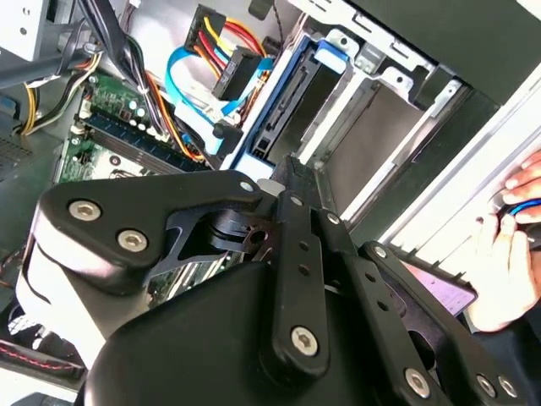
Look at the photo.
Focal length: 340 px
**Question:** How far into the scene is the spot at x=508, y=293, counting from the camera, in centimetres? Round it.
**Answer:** 38 cm

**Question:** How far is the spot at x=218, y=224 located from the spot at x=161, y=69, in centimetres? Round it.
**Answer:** 27 cm

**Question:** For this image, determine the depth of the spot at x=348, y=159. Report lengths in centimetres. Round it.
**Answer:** 31 cm

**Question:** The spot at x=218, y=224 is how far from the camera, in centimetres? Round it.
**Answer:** 11 cm

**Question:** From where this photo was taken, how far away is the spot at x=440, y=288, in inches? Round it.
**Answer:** 17 in

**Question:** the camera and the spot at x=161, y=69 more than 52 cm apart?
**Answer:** no

